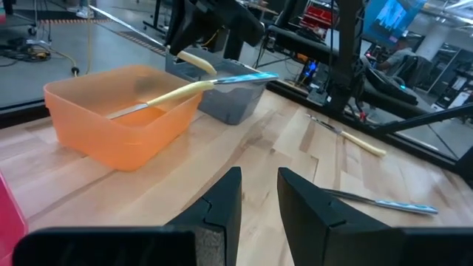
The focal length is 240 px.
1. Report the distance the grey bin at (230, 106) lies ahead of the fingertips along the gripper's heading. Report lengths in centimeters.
34.7cm.
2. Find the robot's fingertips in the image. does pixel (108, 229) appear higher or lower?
Lower.
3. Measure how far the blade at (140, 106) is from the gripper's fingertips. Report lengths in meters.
0.289m.
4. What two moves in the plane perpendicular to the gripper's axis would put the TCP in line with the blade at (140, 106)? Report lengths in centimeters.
15.3cm to the left and 2.4cm down.
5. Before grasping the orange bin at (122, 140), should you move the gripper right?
Nope.
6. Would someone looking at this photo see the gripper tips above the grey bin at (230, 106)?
Nope.
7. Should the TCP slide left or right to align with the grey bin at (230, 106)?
Left.
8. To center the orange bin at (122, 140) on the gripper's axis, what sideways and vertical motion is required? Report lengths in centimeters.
13.4cm to the left and 3.6cm down.
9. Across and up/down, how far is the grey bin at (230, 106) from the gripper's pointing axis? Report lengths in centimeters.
2.6cm to the left and 4.8cm down.
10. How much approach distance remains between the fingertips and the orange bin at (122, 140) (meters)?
0.139m.
